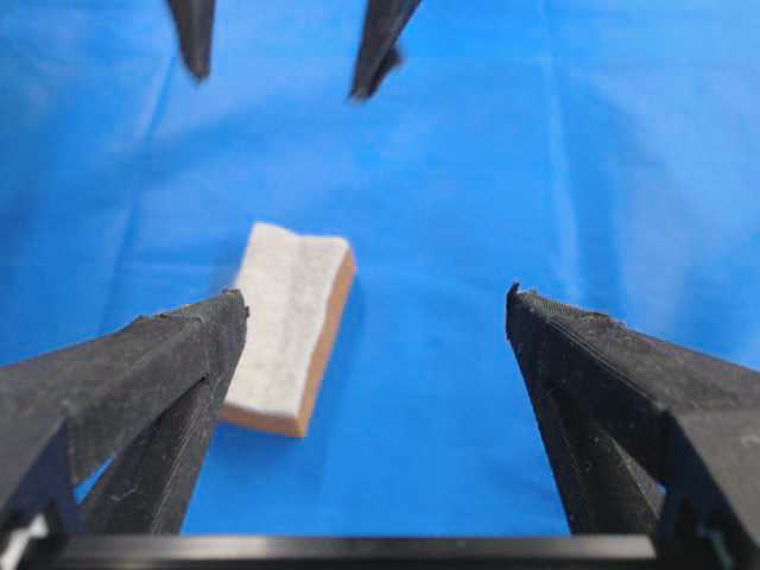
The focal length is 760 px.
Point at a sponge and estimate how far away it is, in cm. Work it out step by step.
Position in the image: (286, 327)
Edges: (256, 428), (305, 235)
Size in the image = √((305 − 256)² + (428 − 235)²) = 199 px
Real size ≈ 10.4 cm
Depth = focal length × real size / size in the image = 760 × 10.4 / 199 = 39.7 cm
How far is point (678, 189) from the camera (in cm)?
44.1
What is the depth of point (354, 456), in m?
0.370
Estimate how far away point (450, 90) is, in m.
0.489
